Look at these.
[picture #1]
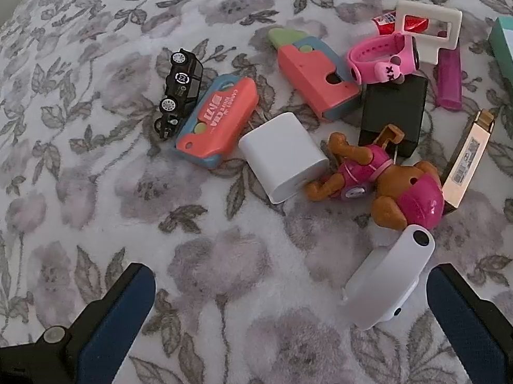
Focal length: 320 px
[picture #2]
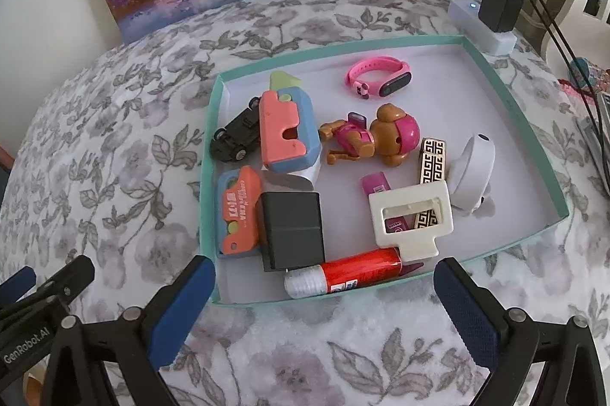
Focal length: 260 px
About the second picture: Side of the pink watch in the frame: right.
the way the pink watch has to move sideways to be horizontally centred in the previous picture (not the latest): left.
